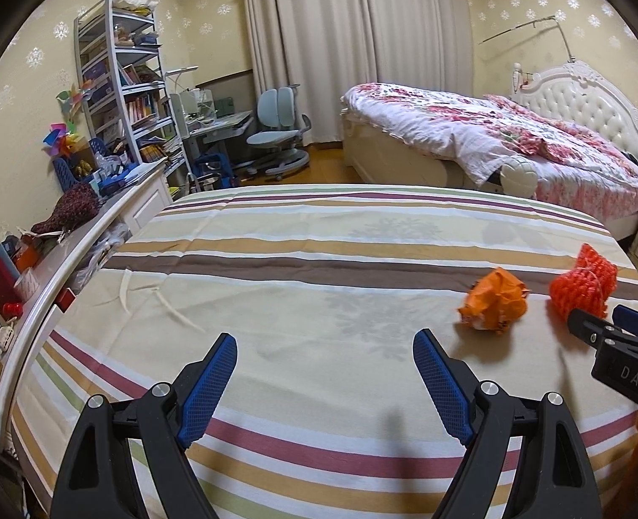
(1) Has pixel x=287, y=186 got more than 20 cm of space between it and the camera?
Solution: Yes
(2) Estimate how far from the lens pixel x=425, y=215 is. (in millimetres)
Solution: That's 267 mm.
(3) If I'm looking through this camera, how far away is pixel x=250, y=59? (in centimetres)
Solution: Maybe 197.0 cm.
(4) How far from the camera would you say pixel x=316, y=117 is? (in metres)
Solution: 2.412 m from the camera.
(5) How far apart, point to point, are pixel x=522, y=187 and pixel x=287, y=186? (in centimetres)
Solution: My estimate is 47.4 cm.
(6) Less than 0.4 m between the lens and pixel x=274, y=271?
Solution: Yes
